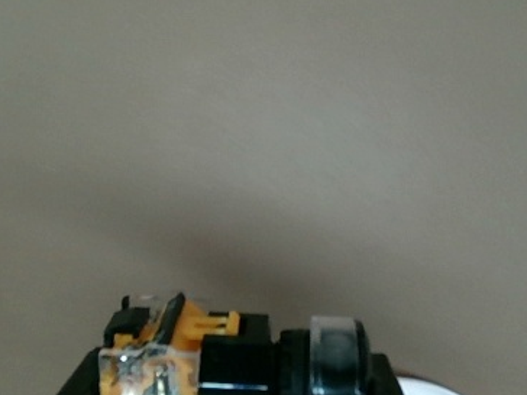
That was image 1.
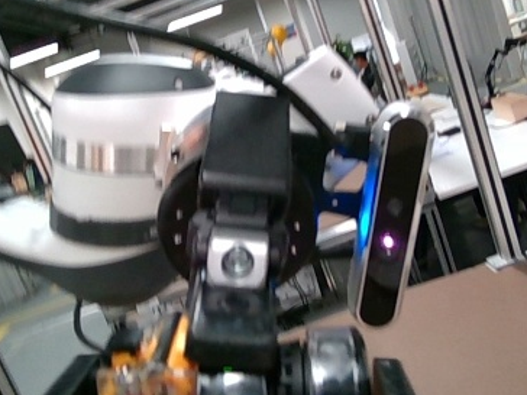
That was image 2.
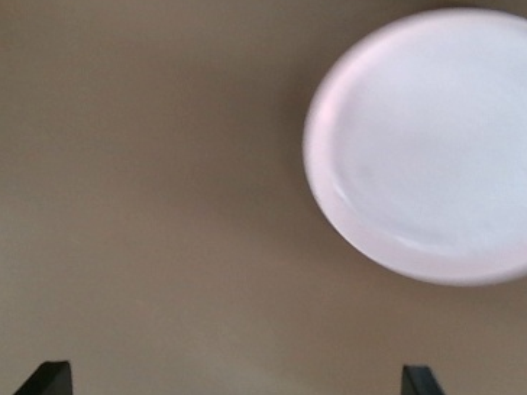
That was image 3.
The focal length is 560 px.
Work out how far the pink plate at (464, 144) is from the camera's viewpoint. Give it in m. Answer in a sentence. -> The estimated depth of the pink plate at (464, 144) from the camera is 0.351 m.
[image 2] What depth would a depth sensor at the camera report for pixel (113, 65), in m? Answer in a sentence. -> The camera sees pixel (113, 65) at a depth of 0.294 m.
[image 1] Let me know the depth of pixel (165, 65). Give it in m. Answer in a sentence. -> Seen from the camera, pixel (165, 65) lies at a depth of 0.385 m.
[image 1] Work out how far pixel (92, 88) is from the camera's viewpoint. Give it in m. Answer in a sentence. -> Seen from the camera, pixel (92, 88) lies at a depth of 0.387 m.
